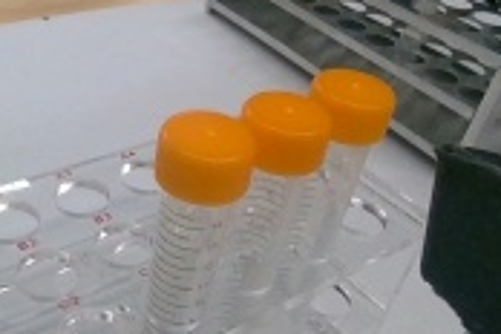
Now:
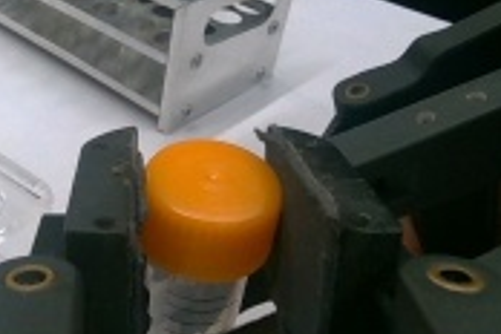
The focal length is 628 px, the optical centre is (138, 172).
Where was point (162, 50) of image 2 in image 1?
[470, 105]
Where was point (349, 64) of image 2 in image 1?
out of view
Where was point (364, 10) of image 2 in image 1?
out of view
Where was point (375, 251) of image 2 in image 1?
on the gripper
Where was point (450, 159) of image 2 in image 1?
out of view
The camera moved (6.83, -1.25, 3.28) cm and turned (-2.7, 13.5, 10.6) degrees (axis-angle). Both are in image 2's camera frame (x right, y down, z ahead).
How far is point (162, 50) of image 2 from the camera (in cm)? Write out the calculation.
In image 1: (470, 105)
Lens distortion: small
With the camera's turn undone = (470, 105) rotated by (2.7, -13.5, -10.6) degrees = (283, 40)
Parallax in x = 283 - 162 = 121 px
Pixels from centre = 283 - 138 = 145 px
Depth = (focal length · move right - pixels from centre · move ahead) / parallax = (628 · 6.83 - 145 · 3.28) / 121 = (4289.24 - 475.6) / 121 = 3813.64 / 121 = 31.5 cm
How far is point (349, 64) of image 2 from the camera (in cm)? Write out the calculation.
In image 1: out of view, so can't triangulate
Estimated depth ≈ 41.4 cm
